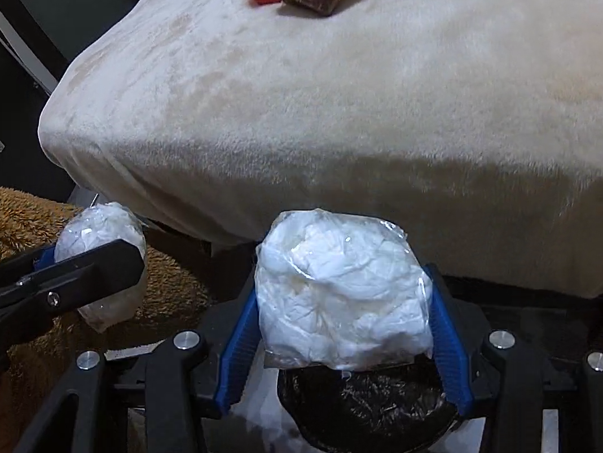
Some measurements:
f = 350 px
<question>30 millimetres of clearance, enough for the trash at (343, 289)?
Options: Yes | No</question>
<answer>No</answer>
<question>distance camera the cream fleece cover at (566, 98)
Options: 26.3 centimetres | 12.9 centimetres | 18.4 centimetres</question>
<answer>12.9 centimetres</answer>
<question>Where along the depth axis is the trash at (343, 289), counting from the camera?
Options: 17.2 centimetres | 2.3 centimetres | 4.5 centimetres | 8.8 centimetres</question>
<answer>8.8 centimetres</answer>
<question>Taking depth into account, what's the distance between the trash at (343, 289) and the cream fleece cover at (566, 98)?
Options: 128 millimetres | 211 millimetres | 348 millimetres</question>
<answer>128 millimetres</answer>
